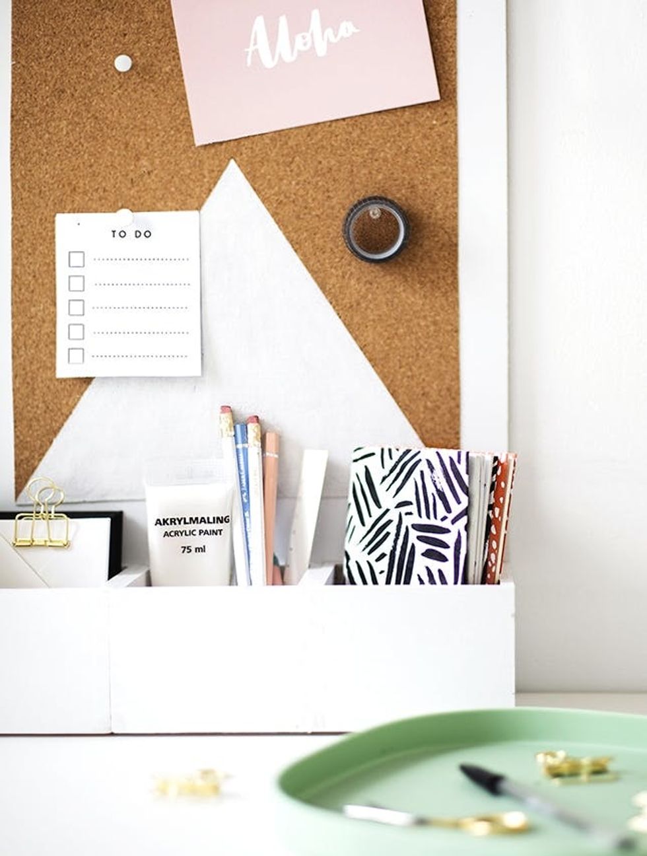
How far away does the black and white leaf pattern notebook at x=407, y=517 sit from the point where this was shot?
99.7 centimetres
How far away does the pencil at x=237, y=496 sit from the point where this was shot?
104.5 centimetres
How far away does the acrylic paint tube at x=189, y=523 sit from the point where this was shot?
103.4 centimetres
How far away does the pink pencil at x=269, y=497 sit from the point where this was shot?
105.2 centimetres
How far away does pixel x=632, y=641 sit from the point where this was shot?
106.6 centimetres
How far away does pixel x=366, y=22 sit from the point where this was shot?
106.2 centimetres
